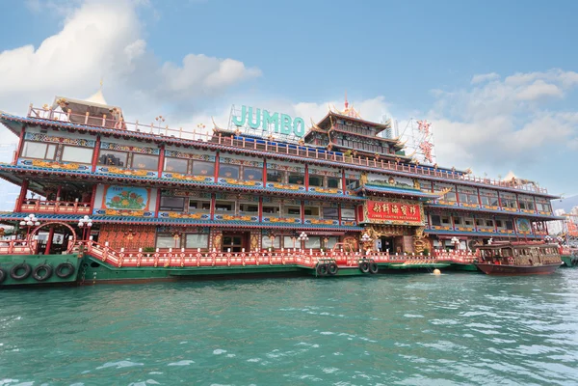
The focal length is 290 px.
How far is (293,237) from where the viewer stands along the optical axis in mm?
28578

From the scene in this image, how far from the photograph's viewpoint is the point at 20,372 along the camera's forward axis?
6180mm

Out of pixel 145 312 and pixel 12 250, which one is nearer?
pixel 145 312

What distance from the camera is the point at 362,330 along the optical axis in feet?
30.6

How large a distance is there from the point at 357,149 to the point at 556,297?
26.9 m

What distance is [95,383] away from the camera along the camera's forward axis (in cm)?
575

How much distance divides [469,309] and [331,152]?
1043 inches

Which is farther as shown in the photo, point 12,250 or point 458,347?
point 12,250

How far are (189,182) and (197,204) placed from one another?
2500 millimetres

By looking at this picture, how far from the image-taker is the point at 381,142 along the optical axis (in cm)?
4153

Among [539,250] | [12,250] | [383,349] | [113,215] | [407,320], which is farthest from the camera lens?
[539,250]

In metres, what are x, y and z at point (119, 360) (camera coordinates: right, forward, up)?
(-3.94, 6.88, -3.90)

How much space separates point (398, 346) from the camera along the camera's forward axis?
25.9 ft

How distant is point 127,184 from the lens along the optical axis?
23.7 metres

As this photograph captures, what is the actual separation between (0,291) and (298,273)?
18273 mm

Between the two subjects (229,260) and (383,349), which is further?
(229,260)

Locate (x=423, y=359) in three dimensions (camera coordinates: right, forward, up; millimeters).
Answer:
(3223, 7074, -3986)

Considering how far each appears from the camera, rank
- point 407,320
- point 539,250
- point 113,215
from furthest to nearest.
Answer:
point 539,250
point 113,215
point 407,320

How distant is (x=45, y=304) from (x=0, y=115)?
54.3 feet

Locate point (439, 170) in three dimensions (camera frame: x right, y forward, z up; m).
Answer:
(22.78, 44.56, 3.42)

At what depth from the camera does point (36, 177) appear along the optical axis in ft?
69.7

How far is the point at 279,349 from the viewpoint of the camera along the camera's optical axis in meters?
7.62

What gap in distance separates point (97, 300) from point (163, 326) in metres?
6.03
